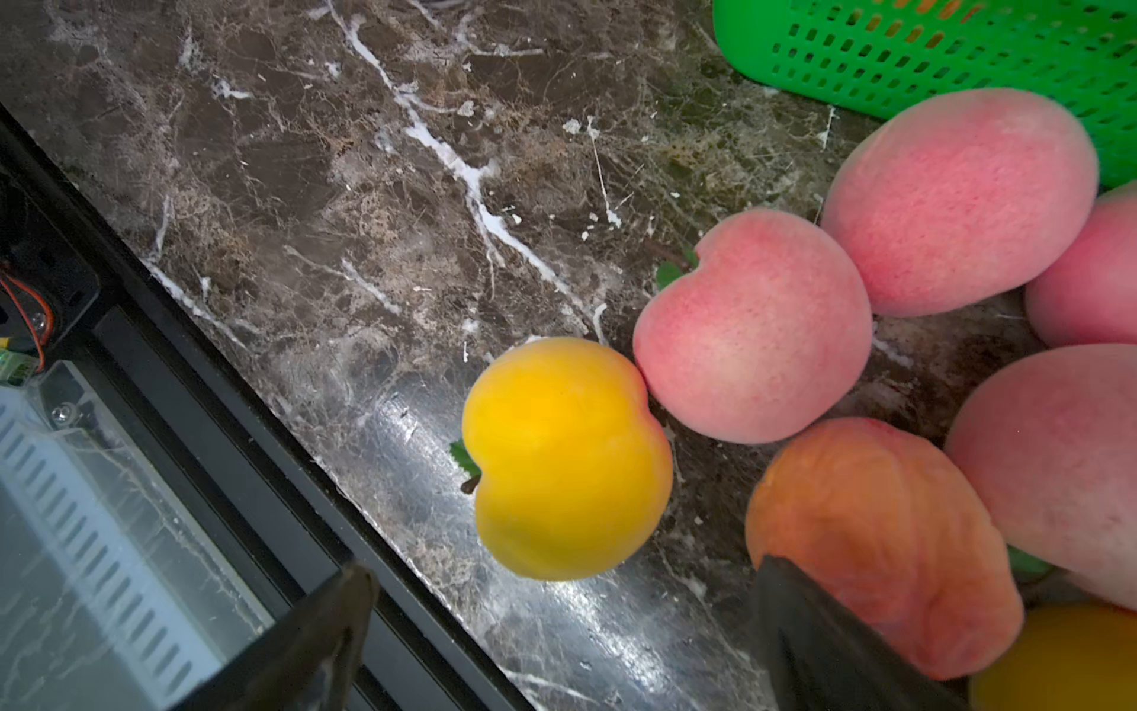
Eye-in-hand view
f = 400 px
Input: If the robot picked up the round yellow matte-skinned peach near [566, 440], which horizontal direction would it need to carry it to reach the basket near [874, 55]?
A) right B) left
Output: A) right
Input: Would the round yellow matte-skinned peach near [566, 440] be narrow enough for fingers opened to 14 cm?
A) No B) Yes
Output: B) Yes
Input: In the image, is the round yellow matte-skinned peach near [566, 440] down or up with respect to the basket near [874, 55]?
A) down B) up
Output: A) down
